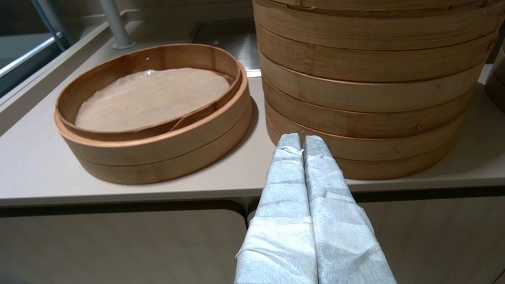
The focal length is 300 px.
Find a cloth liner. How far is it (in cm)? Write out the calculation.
Pixel: (151, 98)
Edge pixels: (76, 115), (226, 79)
Span in pixels = √((226 − 76)² + (115 − 79)²) = 154 px
Actual span ≈ 23.5 cm
Distance from the camera = focal length × actual span / span in pixels = 300 × 23.5 / 154 = 45.8 cm
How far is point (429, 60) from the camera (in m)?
0.264
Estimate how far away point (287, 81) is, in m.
0.326
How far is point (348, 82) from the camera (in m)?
0.286
